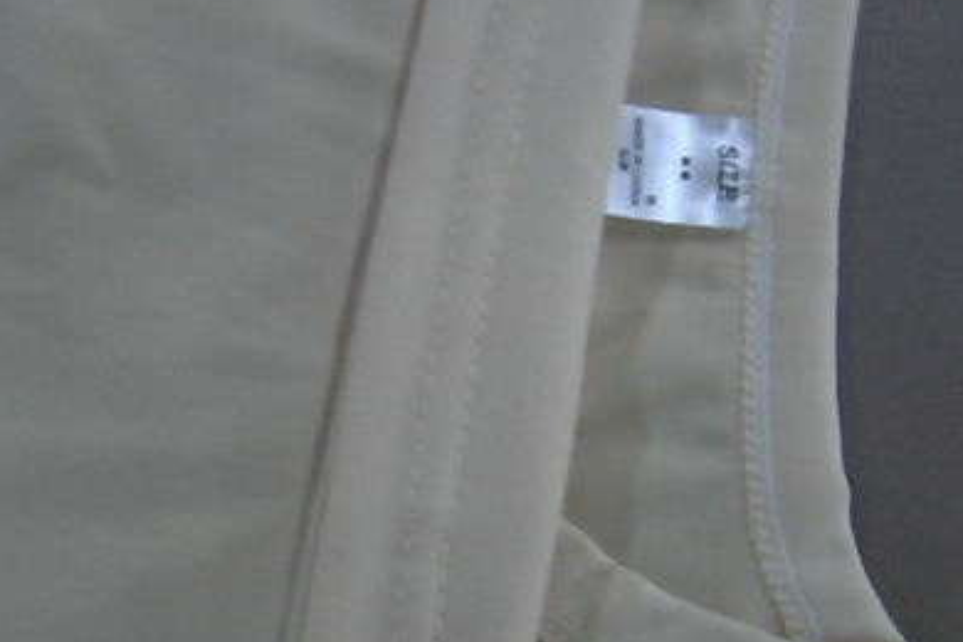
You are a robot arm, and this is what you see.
1. gripper aperture needed for the white neck label @ [682, 166]? Measure in millimetres. Reply in plain English.
Maybe 23 mm.
2. Range to the white neck label @ [682, 166]? Measure in millimetres. Reply in plain English.
I'd say 190 mm.
